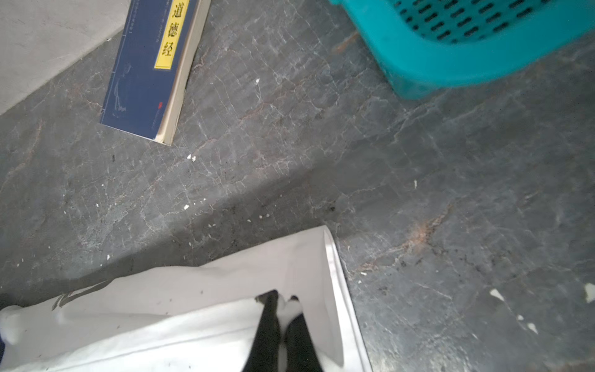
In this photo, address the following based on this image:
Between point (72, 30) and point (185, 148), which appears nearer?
point (185, 148)

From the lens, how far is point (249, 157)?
0.214 m

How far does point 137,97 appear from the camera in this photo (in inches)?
10.06

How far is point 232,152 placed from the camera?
0.727 ft

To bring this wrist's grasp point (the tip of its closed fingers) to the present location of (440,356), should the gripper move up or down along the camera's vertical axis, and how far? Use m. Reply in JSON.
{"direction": "down", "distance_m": 0.065}

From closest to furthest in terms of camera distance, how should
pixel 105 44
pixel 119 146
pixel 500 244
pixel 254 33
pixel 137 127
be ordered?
pixel 500 244
pixel 254 33
pixel 137 127
pixel 119 146
pixel 105 44

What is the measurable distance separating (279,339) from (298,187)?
0.135 metres

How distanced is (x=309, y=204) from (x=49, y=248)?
40.1cm

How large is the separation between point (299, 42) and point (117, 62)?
25.1cm

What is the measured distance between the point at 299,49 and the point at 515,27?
17.1 cm

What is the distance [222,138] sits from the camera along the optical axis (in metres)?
0.227

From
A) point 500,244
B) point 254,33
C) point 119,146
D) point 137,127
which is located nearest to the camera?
point 500,244

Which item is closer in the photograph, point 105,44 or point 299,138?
point 299,138

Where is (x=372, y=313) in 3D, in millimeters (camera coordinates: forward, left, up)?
(166, -70, -95)

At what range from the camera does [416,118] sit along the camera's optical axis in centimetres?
16.8

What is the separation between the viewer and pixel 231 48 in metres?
0.233

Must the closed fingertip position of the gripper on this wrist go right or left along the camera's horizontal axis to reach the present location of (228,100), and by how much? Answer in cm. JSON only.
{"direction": "left", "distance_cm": 6.1}

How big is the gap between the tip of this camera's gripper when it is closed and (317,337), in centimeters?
9.6

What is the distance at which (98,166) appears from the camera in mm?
290

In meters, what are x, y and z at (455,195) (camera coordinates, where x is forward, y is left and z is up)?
(0.155, -0.127, -0.007)

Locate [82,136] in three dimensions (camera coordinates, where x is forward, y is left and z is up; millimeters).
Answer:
(308, 300, 68)

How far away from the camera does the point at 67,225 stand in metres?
0.302

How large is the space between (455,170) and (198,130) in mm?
247

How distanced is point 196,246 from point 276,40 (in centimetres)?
22.1

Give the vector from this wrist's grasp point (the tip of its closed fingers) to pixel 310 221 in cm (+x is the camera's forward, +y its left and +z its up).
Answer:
(9.4, -2.4, 2.0)

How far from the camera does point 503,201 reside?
0.480 feet

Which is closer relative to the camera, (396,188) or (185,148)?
(396,188)
